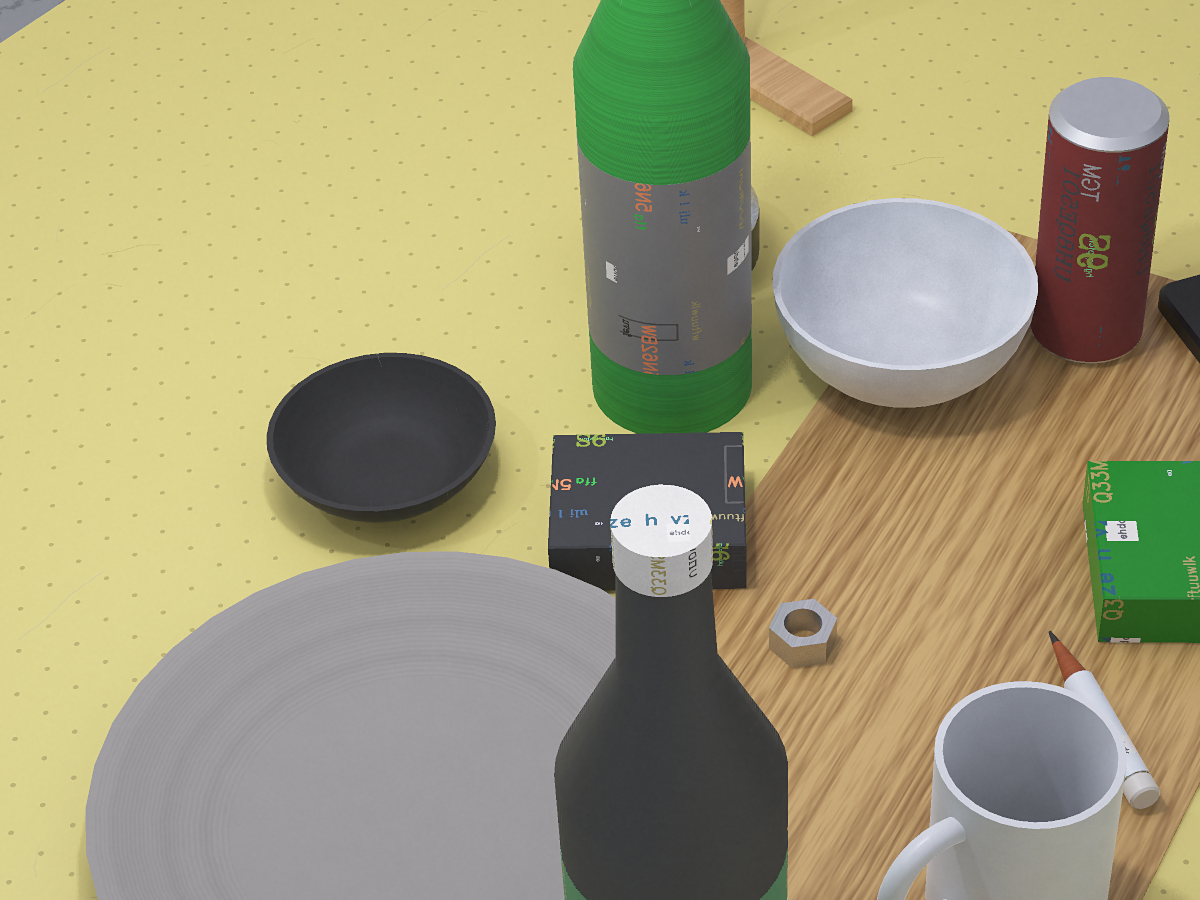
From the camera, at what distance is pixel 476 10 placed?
1.52 metres

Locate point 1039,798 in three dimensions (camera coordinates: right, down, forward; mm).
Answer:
(173, 137, 1066)

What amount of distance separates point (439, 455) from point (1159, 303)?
354mm

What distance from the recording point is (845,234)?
1.30 m

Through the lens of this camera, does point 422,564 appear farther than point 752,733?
Yes

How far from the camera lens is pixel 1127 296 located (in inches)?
49.29

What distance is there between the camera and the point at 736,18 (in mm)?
1439

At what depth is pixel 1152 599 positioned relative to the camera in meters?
1.14

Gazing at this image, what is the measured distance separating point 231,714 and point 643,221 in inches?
10.80

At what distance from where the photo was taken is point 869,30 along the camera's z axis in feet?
4.87

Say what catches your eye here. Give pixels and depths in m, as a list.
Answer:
- box (632,466): 1.205 m

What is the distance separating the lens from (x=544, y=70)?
4.830ft

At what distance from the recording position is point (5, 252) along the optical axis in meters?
1.38

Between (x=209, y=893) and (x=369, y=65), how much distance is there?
0.56 meters

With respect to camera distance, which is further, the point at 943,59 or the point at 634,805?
the point at 943,59

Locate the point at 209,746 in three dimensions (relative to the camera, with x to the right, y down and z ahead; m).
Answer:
(-0.162, 0.123, 1.124)

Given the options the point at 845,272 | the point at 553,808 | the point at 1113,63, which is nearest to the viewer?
the point at 553,808

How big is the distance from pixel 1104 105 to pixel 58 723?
0.53m
